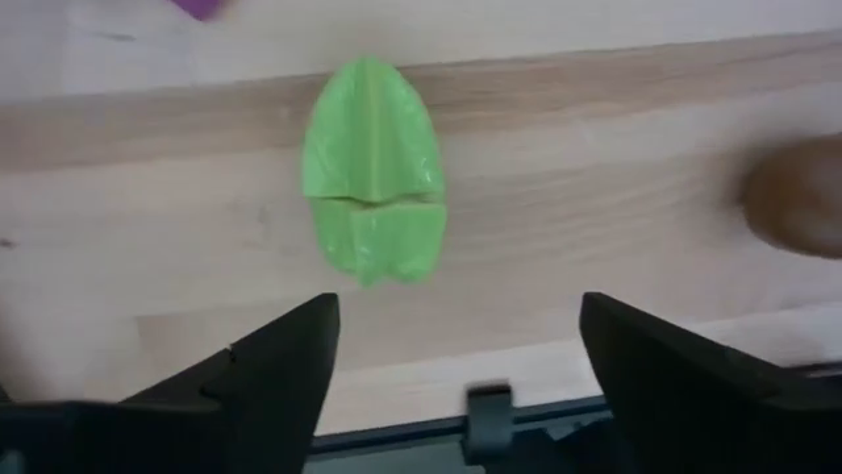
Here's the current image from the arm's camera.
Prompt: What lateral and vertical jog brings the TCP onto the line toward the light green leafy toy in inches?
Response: Left: 1.0 in, up: 1.1 in

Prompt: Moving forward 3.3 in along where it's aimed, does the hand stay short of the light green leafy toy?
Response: No

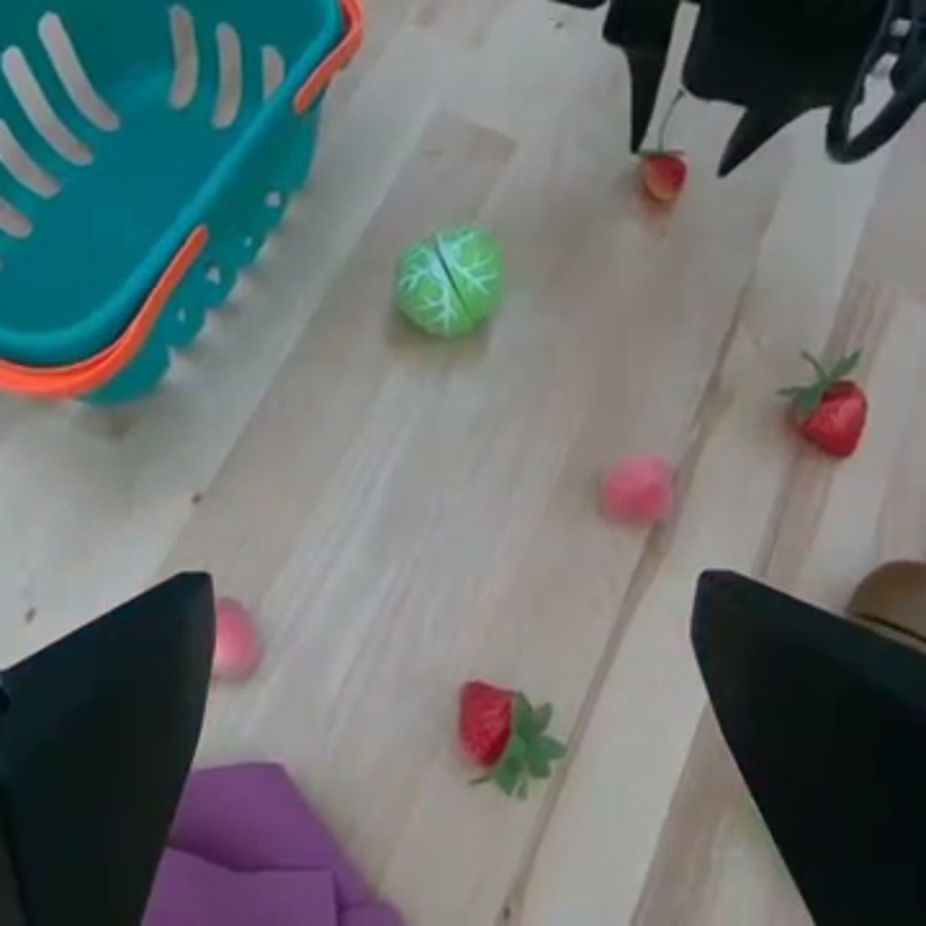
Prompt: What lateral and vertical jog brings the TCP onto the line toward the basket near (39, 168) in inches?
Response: Left: 7.5 in, up: 2.2 in

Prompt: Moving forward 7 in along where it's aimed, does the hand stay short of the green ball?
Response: Yes

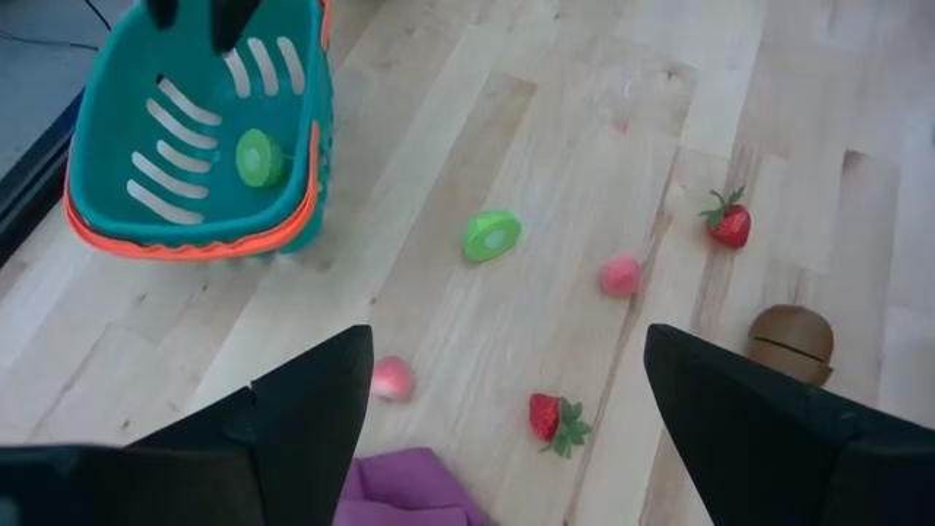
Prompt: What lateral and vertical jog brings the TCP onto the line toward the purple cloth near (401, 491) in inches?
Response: Left: 2.2 in, down: 7.4 in

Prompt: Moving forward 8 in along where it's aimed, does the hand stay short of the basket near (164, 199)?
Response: Yes

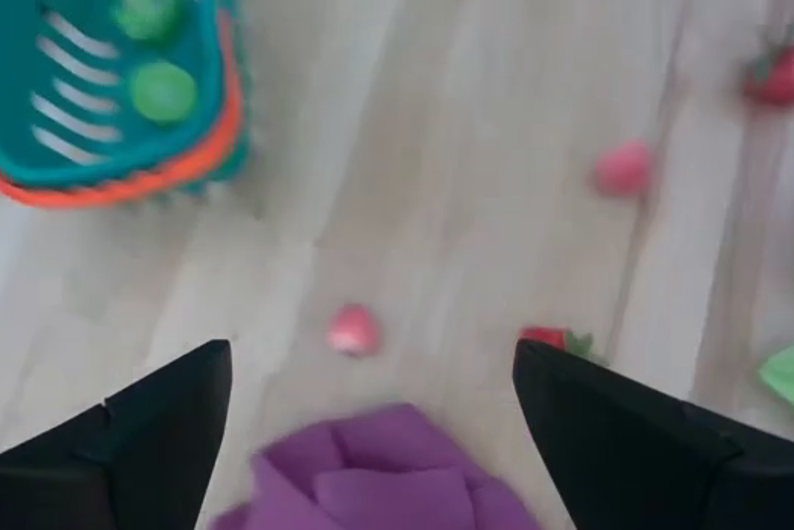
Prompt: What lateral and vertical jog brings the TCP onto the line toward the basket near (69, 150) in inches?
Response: Left: 7.9 in, up: 0.9 in

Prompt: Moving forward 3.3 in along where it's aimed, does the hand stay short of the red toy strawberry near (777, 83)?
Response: Yes

